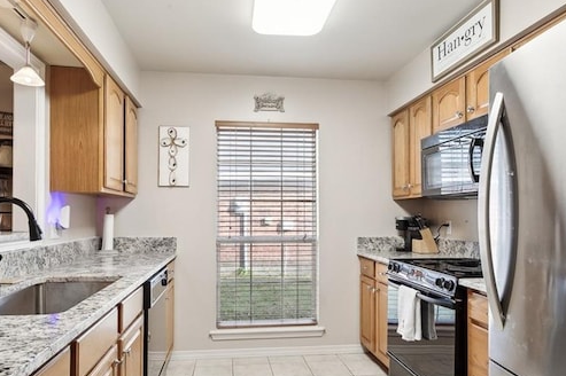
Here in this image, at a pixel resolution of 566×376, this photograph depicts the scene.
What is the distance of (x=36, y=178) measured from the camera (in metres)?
2.07

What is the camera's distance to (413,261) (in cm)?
242

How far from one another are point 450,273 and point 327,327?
5.32 feet

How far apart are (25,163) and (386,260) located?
250 cm

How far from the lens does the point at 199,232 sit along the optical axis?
3171mm

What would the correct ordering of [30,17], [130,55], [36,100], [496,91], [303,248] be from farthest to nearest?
[303,248]
[130,55]
[36,100]
[30,17]
[496,91]

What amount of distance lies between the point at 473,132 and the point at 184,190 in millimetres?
2270

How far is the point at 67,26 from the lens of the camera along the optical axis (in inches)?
70.8

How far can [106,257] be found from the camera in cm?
263

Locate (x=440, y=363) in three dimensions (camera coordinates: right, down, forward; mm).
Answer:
(873, 984, 1997)

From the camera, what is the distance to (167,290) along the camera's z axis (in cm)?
262

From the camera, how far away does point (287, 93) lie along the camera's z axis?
338cm

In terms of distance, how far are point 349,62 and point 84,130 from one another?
2.12 m

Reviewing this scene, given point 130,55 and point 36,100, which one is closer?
point 36,100

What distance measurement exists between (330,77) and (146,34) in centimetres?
164

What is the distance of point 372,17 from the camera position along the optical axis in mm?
2413

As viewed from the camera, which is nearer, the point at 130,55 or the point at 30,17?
the point at 30,17

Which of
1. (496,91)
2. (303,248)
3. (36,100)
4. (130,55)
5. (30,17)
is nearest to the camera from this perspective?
(496,91)

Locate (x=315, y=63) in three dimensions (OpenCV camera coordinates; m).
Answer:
(0.27, -1.04, 3.09)

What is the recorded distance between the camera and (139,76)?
316cm

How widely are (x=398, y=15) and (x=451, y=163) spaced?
1033mm

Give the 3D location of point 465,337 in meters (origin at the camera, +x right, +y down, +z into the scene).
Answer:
(0.94, 0.78, 1.86)

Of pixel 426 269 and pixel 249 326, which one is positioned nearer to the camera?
pixel 426 269
